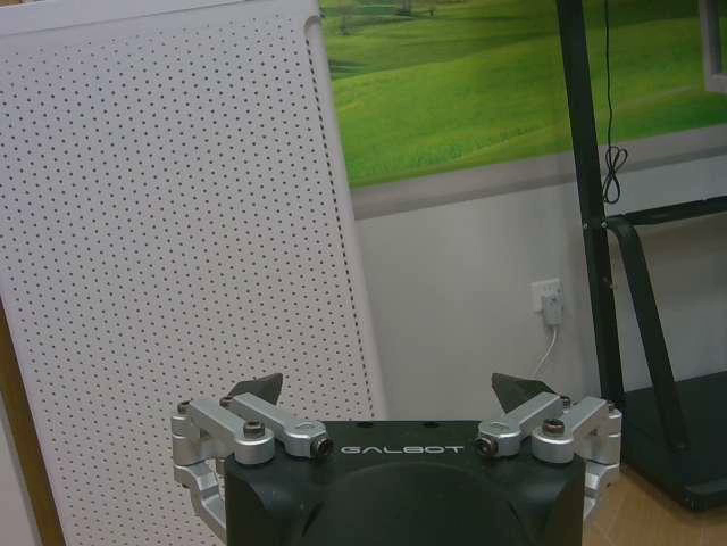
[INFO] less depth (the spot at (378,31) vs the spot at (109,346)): spot at (109,346)
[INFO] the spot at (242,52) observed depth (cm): 66
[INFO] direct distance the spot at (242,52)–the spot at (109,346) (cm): 49
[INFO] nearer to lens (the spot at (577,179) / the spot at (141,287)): spot at (141,287)
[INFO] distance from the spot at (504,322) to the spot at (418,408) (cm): 35
